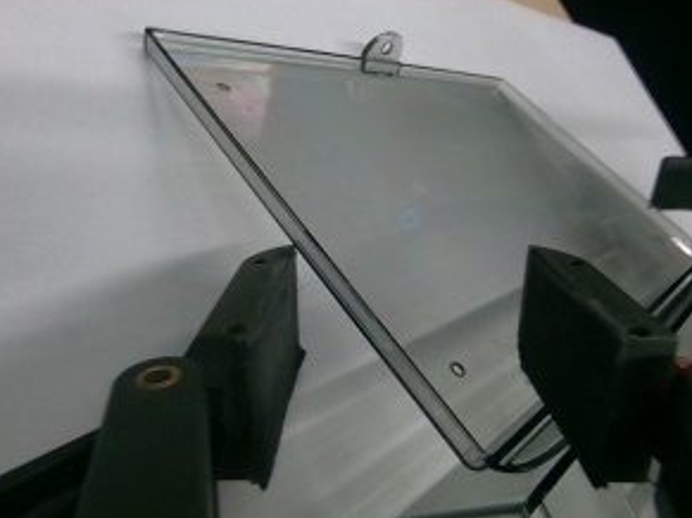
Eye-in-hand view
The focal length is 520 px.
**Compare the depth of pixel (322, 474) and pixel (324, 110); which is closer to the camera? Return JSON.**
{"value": "pixel (322, 474)"}

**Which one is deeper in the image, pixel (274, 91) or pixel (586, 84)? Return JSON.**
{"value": "pixel (586, 84)"}

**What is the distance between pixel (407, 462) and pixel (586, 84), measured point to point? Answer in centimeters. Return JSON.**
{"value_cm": 32.3}

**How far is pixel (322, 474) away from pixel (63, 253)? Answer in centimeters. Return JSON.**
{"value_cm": 6.8}

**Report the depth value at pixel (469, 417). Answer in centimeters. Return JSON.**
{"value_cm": 14.1}

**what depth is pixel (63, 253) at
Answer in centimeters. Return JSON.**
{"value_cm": 9.8}

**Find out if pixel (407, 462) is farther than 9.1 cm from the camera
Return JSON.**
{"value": true}

